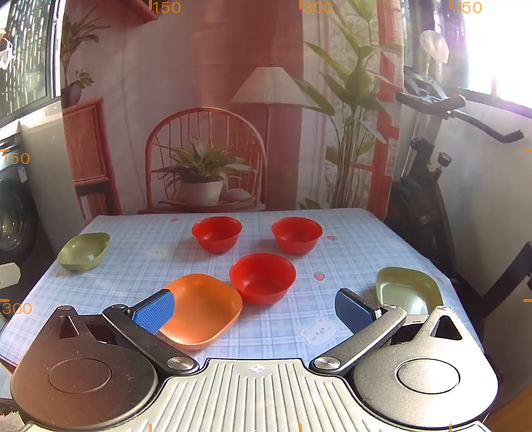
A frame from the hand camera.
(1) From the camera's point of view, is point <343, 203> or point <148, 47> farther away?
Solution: point <343, 203>
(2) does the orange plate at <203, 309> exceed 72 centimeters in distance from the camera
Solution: nope
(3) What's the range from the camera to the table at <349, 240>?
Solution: 62.3 centimeters
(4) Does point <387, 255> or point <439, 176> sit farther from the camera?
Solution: point <439, 176>
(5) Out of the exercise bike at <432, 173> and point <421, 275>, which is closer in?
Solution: point <421, 275>
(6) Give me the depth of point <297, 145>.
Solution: 79.4 centimeters
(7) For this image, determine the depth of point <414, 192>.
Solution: 84.8 centimeters
